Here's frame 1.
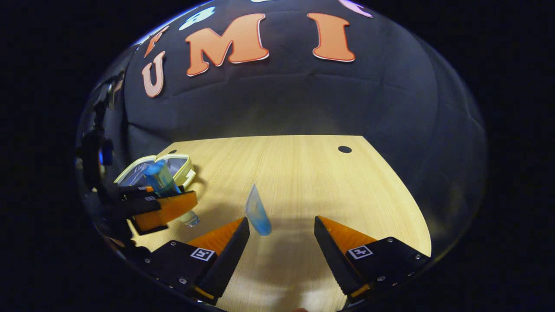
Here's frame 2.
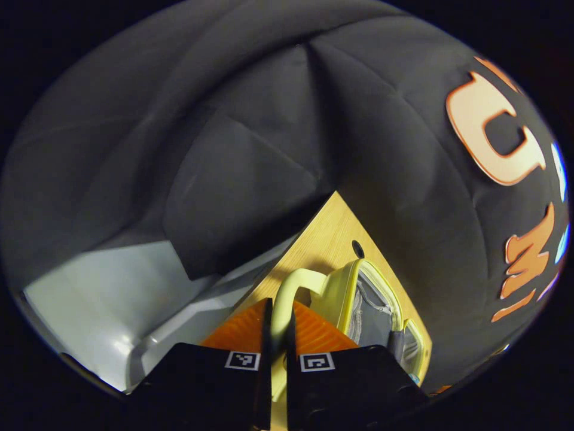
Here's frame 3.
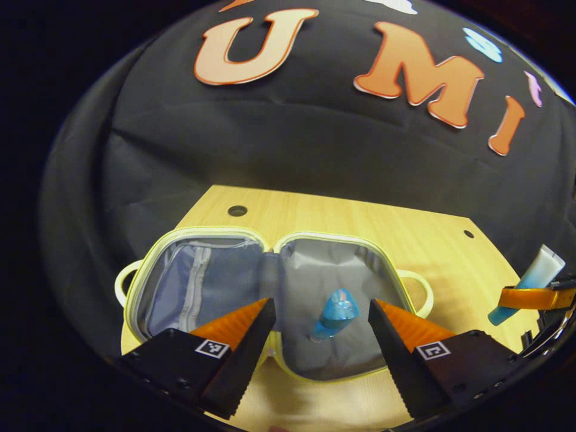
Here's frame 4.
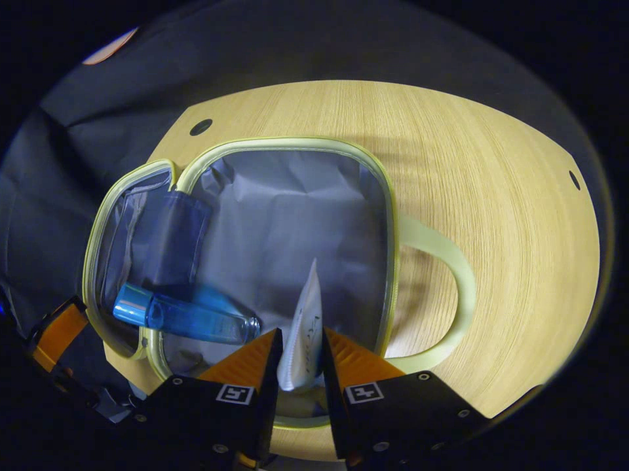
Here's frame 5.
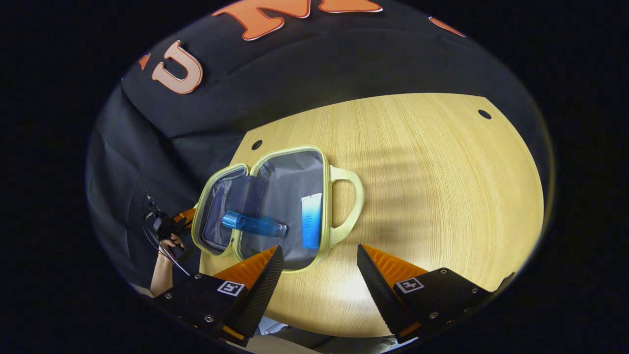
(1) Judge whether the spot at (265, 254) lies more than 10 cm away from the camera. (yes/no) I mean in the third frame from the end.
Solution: yes
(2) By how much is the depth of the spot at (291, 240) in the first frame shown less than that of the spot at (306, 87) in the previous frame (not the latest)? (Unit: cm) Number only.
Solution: 9.8
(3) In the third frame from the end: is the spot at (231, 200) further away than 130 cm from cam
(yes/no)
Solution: no
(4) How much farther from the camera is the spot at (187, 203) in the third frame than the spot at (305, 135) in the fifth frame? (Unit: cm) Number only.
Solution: 17.5
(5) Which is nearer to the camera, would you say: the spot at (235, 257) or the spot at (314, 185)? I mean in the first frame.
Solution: spot at (235, 257)
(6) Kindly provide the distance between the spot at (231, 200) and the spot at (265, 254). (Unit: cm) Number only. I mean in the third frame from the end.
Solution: 35.2
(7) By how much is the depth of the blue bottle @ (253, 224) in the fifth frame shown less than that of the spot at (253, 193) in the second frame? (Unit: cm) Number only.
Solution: 26.3
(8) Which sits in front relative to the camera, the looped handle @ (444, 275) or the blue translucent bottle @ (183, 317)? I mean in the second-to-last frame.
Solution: blue translucent bottle
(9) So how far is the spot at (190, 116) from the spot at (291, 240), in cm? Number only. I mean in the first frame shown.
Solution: 73.3
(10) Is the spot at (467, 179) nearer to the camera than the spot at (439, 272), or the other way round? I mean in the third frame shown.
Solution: spot at (439, 272)
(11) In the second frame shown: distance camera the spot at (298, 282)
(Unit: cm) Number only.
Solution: 15.8
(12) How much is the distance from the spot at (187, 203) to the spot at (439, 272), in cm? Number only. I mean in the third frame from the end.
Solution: 89.1
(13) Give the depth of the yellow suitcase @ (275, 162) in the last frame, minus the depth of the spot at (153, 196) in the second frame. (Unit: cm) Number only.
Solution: -10.4
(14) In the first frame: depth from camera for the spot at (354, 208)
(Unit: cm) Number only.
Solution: 27.0
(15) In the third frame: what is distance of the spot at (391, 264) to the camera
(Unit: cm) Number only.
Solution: 31.1
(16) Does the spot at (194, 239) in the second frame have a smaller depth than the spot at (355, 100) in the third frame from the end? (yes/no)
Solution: no
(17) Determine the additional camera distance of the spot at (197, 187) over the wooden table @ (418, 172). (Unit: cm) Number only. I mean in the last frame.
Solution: 51.5
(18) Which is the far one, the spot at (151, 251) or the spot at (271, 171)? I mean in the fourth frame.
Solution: spot at (271, 171)
